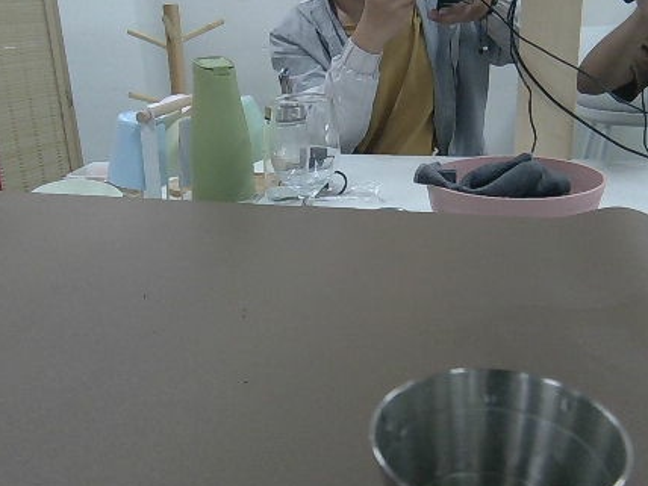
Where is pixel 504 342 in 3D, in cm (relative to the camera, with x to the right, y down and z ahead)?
(10.4, 5.7, 40.2)

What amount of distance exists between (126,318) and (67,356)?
0.053 meters

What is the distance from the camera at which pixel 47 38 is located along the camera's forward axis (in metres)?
1.911

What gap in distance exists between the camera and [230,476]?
0.300 m

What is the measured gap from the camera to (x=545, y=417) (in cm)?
14.4

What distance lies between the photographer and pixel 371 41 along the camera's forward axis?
128.3 cm

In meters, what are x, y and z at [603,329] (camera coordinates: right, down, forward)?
(0.165, 0.051, 0.412)

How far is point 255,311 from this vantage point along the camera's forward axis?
455 millimetres

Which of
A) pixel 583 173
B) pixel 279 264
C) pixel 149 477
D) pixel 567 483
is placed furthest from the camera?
pixel 583 173

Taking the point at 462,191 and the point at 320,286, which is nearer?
the point at 320,286

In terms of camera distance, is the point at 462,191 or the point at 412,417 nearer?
the point at 412,417

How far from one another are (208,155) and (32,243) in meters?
0.203

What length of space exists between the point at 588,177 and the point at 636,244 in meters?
0.268

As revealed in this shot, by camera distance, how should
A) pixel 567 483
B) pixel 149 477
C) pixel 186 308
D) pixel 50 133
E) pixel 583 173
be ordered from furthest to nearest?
pixel 50 133 > pixel 583 173 > pixel 186 308 > pixel 149 477 > pixel 567 483

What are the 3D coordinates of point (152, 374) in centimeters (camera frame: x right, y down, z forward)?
(-9.3, 7.2, 38.4)

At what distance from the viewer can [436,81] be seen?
54.76 inches

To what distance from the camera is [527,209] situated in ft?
2.256

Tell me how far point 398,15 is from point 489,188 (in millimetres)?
624

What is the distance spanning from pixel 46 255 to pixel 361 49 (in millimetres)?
864

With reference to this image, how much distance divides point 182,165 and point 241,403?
55.9 cm

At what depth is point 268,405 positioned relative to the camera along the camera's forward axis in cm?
35.0

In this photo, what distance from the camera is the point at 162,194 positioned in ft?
2.811

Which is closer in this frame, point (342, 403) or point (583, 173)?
point (342, 403)
